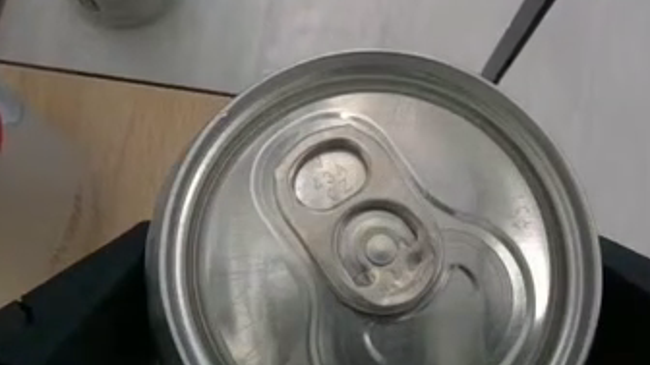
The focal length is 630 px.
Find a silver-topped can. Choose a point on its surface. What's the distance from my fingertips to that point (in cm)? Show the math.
Where the fingertips would meet: pixel (358, 253), depth ≈ 11.0 cm
Silver-topped can: pixel (374, 246), depth ≈ 8.0 cm
Forward = object depth - fingertip depth = 8.0 - 11.0 = -3.0 cm
Right of the fingertips ≈ -0.1 cm
Down from the fingertips ≈ -0.6 cm
Distance = √(forward² + right² + down²) = √((-3.0)² + (-0.1)² + (-0.6)²) = 3.1 cm
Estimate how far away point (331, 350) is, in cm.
7.6
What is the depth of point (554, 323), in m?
0.078
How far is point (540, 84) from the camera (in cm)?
26.8
